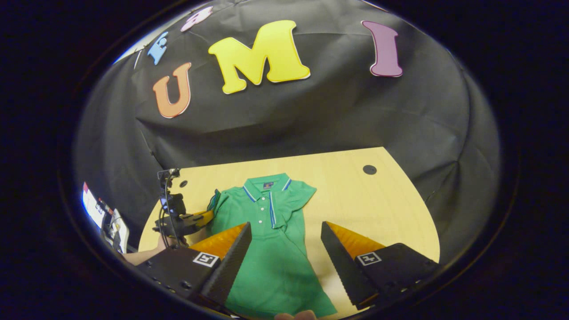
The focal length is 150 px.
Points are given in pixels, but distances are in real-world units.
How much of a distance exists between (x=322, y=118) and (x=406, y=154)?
1.514 feet

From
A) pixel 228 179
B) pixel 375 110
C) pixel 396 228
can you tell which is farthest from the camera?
pixel 228 179

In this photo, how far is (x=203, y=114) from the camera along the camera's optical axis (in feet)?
1.736

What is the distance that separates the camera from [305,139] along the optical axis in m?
0.591

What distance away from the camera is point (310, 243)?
0.306 metres

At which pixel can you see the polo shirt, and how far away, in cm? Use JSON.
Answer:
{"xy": [270, 249], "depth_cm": 30.2}

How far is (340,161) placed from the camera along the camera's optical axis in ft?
1.765

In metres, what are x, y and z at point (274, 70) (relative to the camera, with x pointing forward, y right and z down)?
(0.385, -0.039, -0.366)

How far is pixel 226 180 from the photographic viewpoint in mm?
555

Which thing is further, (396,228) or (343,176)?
(343,176)

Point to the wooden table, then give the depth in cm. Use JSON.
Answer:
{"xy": [382, 209], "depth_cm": 33.3}

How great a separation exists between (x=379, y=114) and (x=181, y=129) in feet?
3.078

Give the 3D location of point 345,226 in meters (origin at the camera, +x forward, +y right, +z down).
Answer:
(0.326, 0.163, 0.192)

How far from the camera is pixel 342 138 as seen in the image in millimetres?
564

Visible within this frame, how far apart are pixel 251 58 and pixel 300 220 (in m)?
0.619

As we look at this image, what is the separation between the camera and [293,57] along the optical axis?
0.341m

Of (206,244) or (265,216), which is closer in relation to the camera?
(206,244)

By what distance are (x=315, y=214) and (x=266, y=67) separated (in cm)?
56.3

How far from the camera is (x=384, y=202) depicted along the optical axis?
34.9 cm
